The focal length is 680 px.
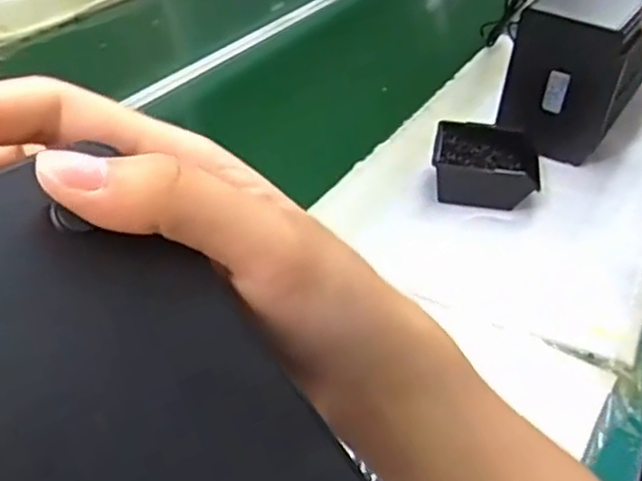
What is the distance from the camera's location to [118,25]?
144.7 cm

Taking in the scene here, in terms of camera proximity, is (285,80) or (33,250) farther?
(285,80)

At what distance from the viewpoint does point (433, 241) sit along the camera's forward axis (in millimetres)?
833

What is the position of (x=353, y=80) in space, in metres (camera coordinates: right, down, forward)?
(0.073, -0.357, 1.526)

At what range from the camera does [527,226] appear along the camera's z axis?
0.825 meters

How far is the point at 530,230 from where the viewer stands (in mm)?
819

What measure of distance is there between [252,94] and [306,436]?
59.87 inches

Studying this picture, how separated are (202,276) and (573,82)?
825 millimetres

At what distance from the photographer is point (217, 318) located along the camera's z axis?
6.43 inches

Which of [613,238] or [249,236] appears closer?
[249,236]

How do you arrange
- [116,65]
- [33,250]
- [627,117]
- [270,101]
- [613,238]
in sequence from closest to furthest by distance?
[33,250] → [613,238] → [627,117] → [116,65] → [270,101]

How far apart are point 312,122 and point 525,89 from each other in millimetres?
760

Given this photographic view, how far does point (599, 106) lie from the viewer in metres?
0.874

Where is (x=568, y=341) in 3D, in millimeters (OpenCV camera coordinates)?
(249, 102, 669)

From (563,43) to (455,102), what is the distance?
20.8cm

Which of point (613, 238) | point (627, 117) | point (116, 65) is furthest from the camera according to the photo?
point (116, 65)

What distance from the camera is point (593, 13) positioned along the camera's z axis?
894mm

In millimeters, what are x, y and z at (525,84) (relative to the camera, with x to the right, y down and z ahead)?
(277, -210, 914)

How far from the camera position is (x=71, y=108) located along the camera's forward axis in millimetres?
169

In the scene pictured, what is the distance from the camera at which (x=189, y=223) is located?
159mm

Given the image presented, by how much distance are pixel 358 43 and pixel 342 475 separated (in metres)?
1.406

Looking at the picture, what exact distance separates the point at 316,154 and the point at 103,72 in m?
0.512

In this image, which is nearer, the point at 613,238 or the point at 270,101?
the point at 613,238
